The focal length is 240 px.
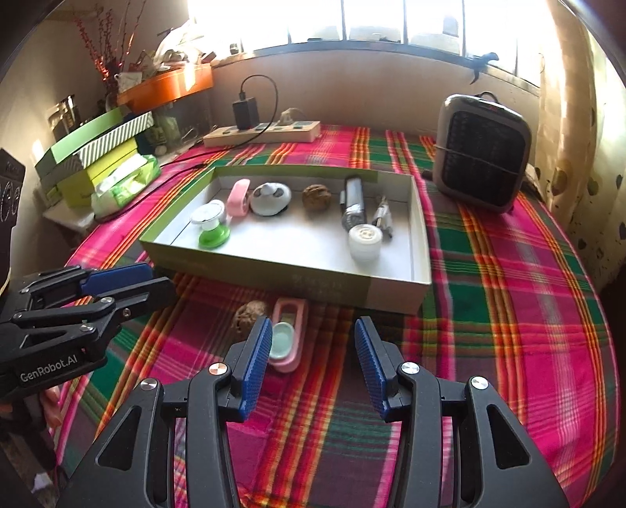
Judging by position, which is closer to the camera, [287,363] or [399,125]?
[287,363]

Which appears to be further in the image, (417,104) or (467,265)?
(417,104)

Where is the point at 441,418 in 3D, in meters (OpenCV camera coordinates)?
(0.038, 0.046, 0.052)

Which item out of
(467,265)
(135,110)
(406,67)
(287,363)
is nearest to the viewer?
(287,363)

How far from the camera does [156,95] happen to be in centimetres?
37.4

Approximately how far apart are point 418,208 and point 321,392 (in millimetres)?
160

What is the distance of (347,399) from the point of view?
4.87 inches

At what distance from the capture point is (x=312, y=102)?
1.642 ft

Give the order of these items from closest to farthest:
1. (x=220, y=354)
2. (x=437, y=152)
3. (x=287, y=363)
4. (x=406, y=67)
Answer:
(x=287, y=363)
(x=220, y=354)
(x=437, y=152)
(x=406, y=67)

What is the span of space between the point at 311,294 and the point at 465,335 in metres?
0.12

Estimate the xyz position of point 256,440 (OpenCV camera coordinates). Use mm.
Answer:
(-31, 102, 108)

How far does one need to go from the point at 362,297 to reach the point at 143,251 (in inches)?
9.48

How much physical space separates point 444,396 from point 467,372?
8.8cm

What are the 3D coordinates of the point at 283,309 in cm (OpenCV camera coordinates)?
(-1.8, 3.0, 14.9)

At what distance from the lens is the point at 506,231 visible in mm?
215

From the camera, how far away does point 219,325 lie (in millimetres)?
163

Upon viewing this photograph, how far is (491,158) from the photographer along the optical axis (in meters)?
0.19

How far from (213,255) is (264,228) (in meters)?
0.08

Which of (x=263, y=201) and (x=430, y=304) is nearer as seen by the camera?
(x=430, y=304)

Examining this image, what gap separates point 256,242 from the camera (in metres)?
0.22

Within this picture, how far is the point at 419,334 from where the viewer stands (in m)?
0.15

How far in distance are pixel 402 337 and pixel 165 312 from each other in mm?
185

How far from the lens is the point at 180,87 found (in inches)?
15.47
